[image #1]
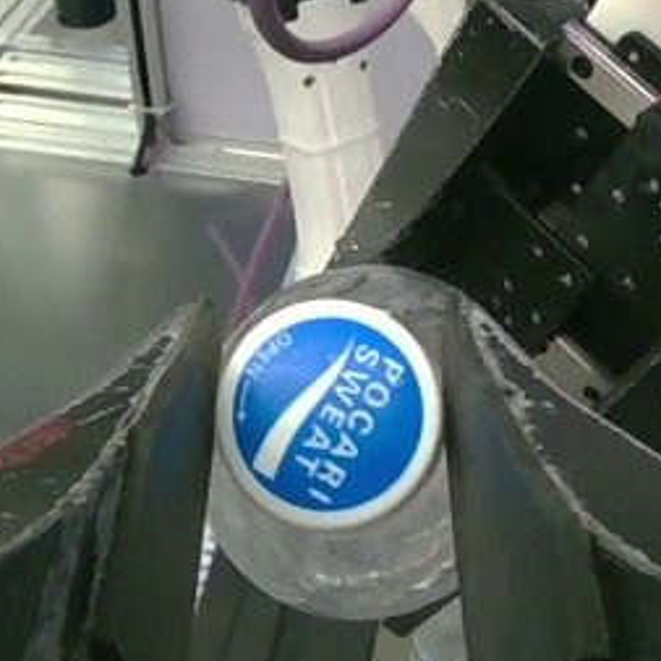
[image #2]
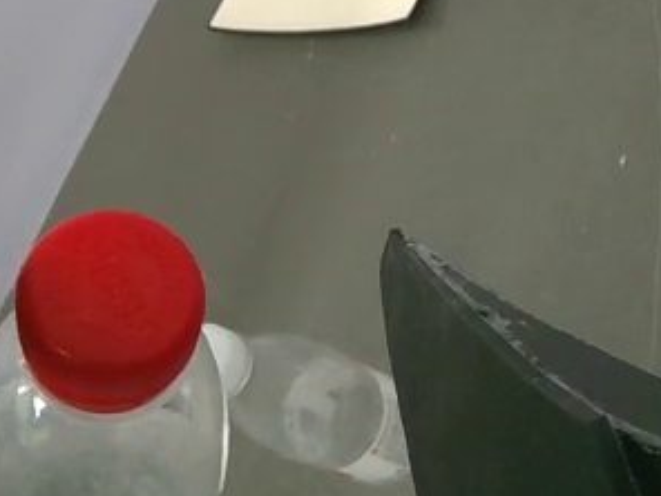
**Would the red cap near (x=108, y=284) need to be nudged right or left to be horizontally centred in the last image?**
Right.

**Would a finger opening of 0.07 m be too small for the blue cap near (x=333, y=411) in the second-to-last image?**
No.

